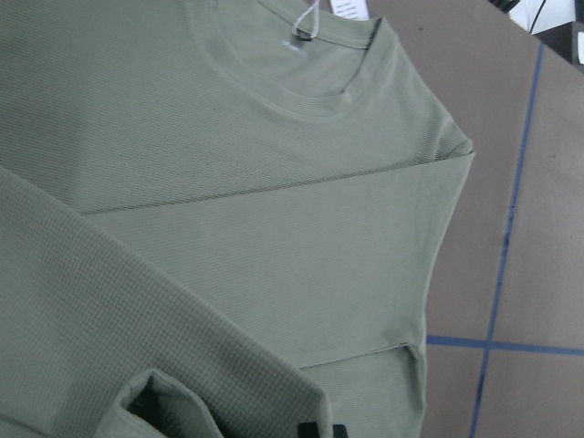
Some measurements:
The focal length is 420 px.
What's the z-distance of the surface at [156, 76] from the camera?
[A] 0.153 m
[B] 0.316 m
[B]
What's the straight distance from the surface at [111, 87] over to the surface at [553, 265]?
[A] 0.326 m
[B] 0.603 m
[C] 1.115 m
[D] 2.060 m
[B]
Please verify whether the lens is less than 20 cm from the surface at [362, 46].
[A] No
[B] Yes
[A]
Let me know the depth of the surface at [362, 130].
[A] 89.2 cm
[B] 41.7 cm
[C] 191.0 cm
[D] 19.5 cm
[B]
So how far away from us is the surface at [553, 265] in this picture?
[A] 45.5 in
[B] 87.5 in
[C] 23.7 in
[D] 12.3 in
[C]
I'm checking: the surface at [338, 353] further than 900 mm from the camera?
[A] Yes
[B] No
[B]
